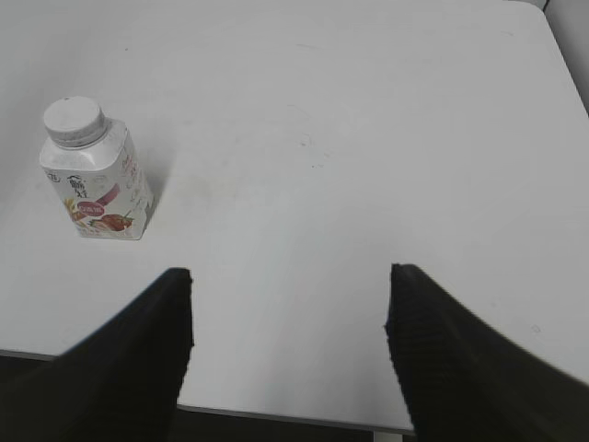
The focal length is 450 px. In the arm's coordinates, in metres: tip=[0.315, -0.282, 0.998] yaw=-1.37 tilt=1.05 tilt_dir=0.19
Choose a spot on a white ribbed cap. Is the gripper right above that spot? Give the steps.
White ribbed cap: at (75, 120)
Going straight down, the gripper lands at: (280, 439)
Error right in the image ≈ -0.139 m
Error up in the image ≈ 0.176 m
Image right, in the arm's axes = (cos(yaw), sin(yaw)) = (cos(-1.37), sin(-1.37)) = (0.199, -0.980)
Image up, in the arm's axes = (-sin(yaw), cos(yaw)) = (0.980, 0.199)
Move = error right × image right + error up × image up = -0.139 × (0.199, -0.980) + 0.176 × (0.980, 0.199) = (0.145, 0.171) m
Goal = tip + move = (0.315, -0.282) + (0.145, 0.171) = (0.460, -0.111) m
Distance to move = √(0.145² + 0.171²) = 0.224 m
Lined up (within 0.02 m)? 0.224 ≥ 0.02, so no
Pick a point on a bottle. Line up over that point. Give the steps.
Bottle: at (88, 157)
Going straight down, the gripper lands at: (280, 439)
Error right in the image ≈ -0.134 m
Error up in the image ≈ 0.163 m
Image right, in the arm's axes = (cos(yaw), sin(yaw)) = (cos(-1.37), sin(-1.37)) = (0.199, -0.980)
Image up, in the arm's axes = (-sin(yaw), cos(yaw)) = (0.980, 0.199)
Move = error right × image right + error up × image up = -0.134 × (0.199, -0.980) + 0.163 × (0.980, 0.199) = (0.133, 0.164) m
Goal = tip + move = (0.315, -0.282) + (0.133, 0.164) = (0.448, -0.118) m
Distance to move = √(0.133² + 0.164²) = 0.211 m
Lined up to begin with (within 0.02 m)? 0.211 ≥ 0.02, so no
